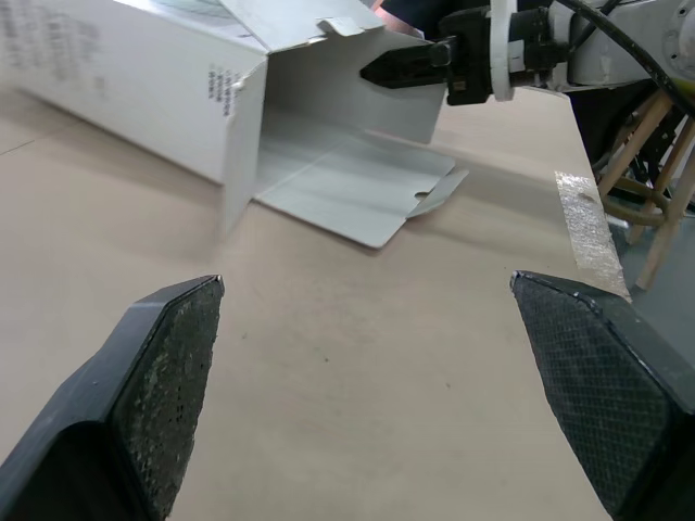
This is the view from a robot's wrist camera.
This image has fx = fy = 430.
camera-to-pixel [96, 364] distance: 6 cm.
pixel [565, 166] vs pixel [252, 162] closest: Pixel [252, 162].
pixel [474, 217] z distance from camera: 29 cm.
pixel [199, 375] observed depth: 8 cm.
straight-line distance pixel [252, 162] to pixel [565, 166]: 28 cm.
